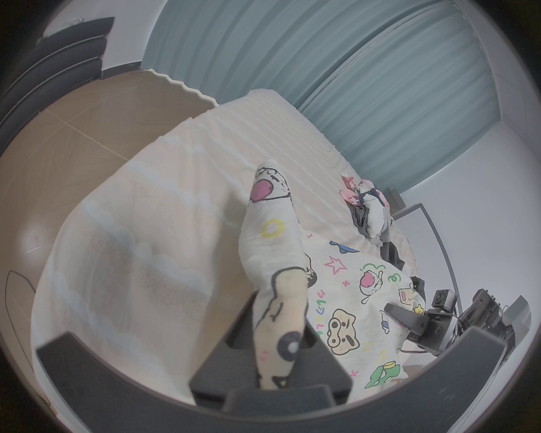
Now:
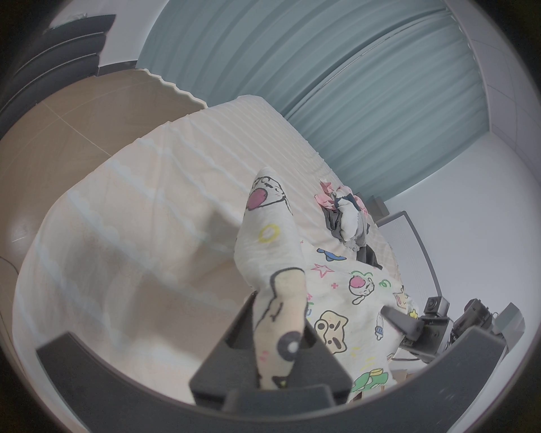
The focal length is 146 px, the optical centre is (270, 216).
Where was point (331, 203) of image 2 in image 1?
[355, 199]
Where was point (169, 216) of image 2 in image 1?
[213, 224]
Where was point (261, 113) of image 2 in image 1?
[278, 107]
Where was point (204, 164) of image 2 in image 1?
[237, 162]
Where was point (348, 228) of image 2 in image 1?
[375, 224]
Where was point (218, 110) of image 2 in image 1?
[239, 105]
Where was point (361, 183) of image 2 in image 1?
[376, 176]
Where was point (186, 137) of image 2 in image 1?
[214, 134]
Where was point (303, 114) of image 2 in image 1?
[317, 106]
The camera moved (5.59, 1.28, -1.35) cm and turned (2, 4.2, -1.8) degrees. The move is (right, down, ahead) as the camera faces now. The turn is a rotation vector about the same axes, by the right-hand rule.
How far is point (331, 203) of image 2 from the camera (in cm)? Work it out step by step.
Match in image 1: (355, 199)
Lens distortion: too large to triangulate
Depth by eye ≈ 58.8 cm
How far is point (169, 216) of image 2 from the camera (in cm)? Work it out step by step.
Match in image 1: (213, 224)
Lens distortion: too large to triangulate
Depth by eye ≈ 17.0 cm
